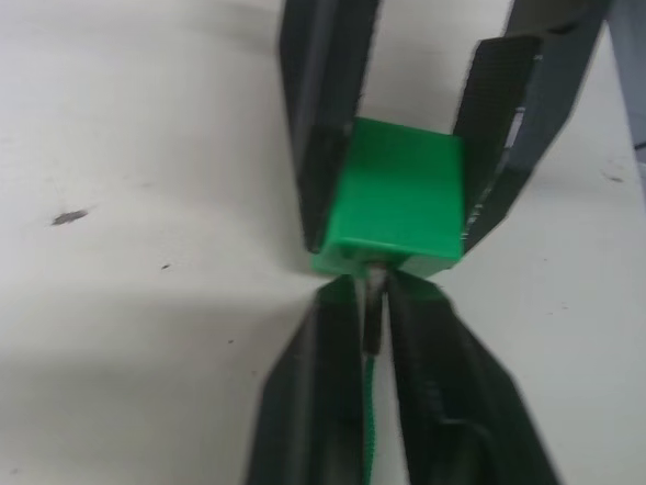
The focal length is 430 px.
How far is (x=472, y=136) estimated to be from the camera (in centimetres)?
8.7

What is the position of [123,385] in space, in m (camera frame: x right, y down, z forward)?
(-0.042, 0.030, 0.091)

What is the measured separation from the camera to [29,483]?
0.083m

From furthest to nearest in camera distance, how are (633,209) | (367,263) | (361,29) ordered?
1. (633,209)
2. (367,263)
3. (361,29)

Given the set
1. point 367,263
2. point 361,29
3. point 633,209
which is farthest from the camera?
point 633,209

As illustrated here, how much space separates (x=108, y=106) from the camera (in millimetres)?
115

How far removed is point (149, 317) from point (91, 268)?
1.8 cm

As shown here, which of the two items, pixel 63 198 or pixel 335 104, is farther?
pixel 63 198

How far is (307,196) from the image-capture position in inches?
3.15

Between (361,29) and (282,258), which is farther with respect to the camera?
(282,258)

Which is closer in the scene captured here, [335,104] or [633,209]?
[335,104]

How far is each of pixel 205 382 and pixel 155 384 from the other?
0.034 feet

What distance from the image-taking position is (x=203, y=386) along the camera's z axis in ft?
0.307

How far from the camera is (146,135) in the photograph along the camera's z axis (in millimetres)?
113

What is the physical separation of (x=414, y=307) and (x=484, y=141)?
0.114 ft

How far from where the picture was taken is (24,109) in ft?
0.364

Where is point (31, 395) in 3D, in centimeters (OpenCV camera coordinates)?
(-5.9, 3.1, 8.8)

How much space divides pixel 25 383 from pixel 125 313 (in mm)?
23

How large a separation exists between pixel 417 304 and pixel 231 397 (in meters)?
0.046

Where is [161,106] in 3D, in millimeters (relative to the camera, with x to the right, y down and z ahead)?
(-43, -36, 117)

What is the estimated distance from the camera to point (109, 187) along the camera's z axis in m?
0.107

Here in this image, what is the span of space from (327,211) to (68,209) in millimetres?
65

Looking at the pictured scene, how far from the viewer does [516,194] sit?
8.3cm
